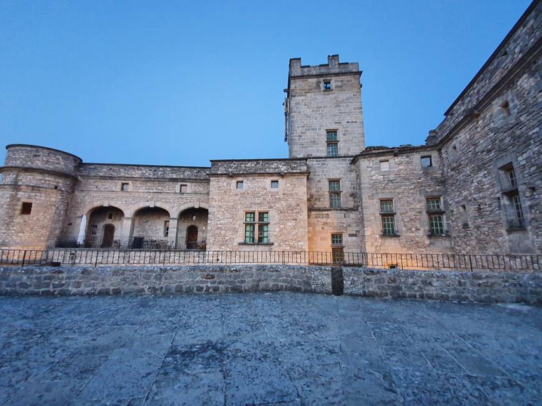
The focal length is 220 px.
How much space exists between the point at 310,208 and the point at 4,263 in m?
17.7

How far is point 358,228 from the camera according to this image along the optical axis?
13406 millimetres

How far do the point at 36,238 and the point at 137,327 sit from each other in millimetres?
15146

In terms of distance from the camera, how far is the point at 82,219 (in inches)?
576

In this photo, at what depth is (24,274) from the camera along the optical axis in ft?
16.7

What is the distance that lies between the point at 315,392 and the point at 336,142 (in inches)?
608

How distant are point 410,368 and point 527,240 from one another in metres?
8.25

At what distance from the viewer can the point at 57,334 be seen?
10.4 feet

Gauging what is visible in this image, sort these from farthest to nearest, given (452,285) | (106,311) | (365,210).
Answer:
(365,210) → (452,285) → (106,311)

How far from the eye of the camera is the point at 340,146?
15456mm

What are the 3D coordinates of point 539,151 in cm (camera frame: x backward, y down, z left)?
(-686, -158, -817)

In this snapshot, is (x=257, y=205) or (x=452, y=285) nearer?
(x=452, y=285)

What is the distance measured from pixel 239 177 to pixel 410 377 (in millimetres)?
11862

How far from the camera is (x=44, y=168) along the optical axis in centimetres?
1361

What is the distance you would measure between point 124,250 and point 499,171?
17.2 meters

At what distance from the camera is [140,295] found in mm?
5289

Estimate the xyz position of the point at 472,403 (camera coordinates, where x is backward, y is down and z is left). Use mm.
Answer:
(-2050, 1838, -1839)

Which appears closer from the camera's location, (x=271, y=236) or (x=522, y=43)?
(x=522, y=43)

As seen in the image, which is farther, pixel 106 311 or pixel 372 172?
pixel 372 172

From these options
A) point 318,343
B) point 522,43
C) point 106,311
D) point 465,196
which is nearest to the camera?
point 318,343

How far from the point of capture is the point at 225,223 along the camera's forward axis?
1265 centimetres

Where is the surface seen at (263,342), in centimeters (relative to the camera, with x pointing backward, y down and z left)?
(-307, 196, 11)

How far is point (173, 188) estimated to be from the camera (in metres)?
16.0
